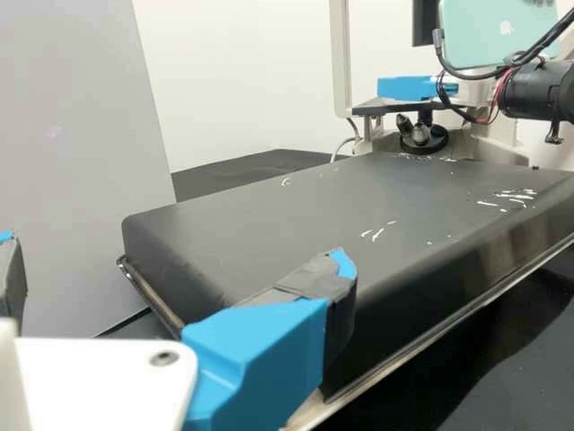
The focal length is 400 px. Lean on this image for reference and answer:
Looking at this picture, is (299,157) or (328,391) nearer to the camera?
(328,391)

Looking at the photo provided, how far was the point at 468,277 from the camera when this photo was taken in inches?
10.79

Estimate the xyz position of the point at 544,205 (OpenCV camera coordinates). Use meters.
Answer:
(0.212, -0.010, 0.332)

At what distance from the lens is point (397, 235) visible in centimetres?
28.3

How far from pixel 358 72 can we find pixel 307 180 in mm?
685

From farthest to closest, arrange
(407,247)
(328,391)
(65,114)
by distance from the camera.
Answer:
(65,114) → (407,247) → (328,391)

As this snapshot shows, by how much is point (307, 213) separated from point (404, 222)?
0.080 meters

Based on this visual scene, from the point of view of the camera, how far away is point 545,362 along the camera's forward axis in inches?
12.22

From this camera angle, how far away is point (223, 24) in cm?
109.5

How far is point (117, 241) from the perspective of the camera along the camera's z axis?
39.1 cm

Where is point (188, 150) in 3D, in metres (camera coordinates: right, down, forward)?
(-0.268, -0.186, 1.119)

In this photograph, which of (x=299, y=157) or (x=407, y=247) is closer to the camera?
(x=407, y=247)

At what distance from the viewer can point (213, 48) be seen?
43.06 inches

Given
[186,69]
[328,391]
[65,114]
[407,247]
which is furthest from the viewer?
[186,69]

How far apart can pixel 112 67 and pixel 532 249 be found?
385 mm

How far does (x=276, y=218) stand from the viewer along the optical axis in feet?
1.099

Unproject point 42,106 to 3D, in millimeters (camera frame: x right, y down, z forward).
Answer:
(-195, -89, 328)

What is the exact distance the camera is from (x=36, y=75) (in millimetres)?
321

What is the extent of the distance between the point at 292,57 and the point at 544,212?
3.026ft

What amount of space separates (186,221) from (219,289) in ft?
0.393

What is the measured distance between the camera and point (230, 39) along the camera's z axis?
111.6 cm

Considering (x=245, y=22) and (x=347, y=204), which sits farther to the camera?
(x=245, y=22)

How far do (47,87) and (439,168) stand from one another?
380 mm
